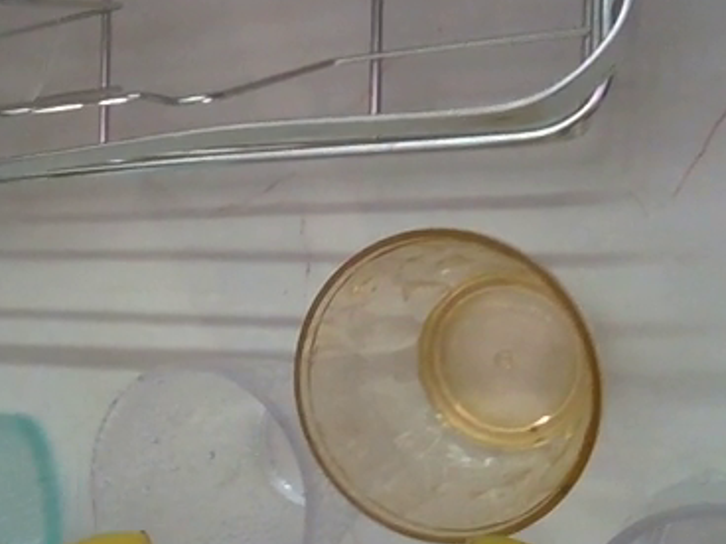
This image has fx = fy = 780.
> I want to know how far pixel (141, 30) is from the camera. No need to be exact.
31 cm
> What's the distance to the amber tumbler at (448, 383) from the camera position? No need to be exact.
26 cm
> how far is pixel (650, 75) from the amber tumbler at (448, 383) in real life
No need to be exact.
11 cm
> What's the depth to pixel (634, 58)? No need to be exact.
24 cm
